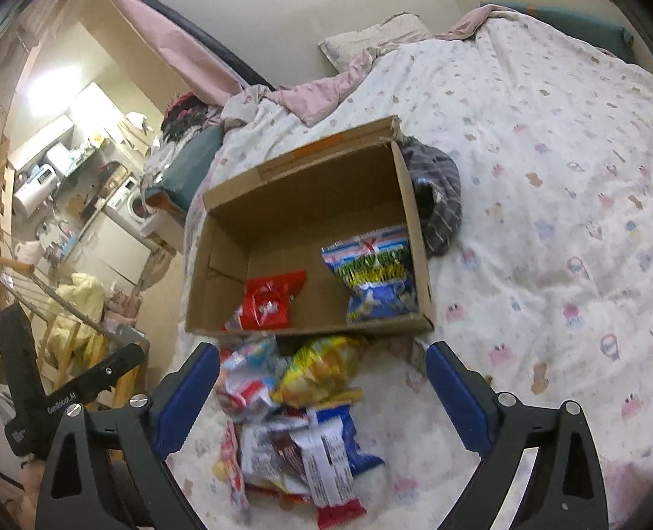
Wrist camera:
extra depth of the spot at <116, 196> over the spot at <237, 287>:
1725 mm
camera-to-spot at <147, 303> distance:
1914 mm
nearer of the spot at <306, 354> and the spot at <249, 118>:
the spot at <306, 354>
